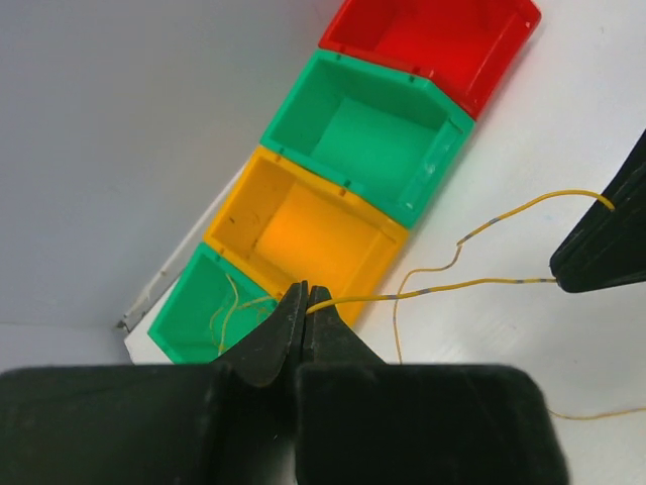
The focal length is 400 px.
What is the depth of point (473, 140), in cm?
40.1
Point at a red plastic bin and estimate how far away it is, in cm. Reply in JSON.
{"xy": [460, 44], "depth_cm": 42.8}
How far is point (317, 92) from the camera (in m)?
0.439
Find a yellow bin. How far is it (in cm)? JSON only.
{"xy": [288, 226], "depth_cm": 47.1}
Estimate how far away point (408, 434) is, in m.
0.030
